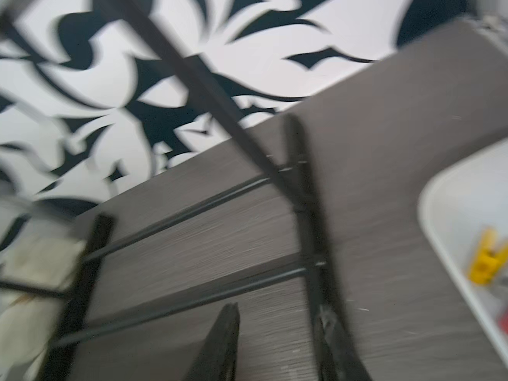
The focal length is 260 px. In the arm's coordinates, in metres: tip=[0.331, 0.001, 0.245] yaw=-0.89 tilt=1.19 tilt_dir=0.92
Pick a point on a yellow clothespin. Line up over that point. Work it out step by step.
Yellow clothespin: at (489, 260)
Where the gripper would land: (406, 360)
Error right in the picture ≈ 0.098 m
Error up in the picture ≈ 0.072 m
Picture right, in the arm's axes = (cos(yaw), sin(yaw)) = (cos(-0.89), sin(-0.89)) = (0.629, -0.777)
Picture up, in the arm's axes = (-sin(yaw), cos(yaw)) = (0.777, 0.629)
Move = error right × picture right + error up × picture up = 0.098 × (0.629, -0.777) + 0.072 × (0.777, 0.629) = (0.118, -0.031) m
Goal = tip + move = (0.331, 0.001) + (0.118, -0.031) = (0.449, -0.030) m
Distance to move = √(0.118² + (-0.031)²) = 0.122 m
Lined up before the move (within 0.02 m)? 0.122 ≥ 0.02, so no
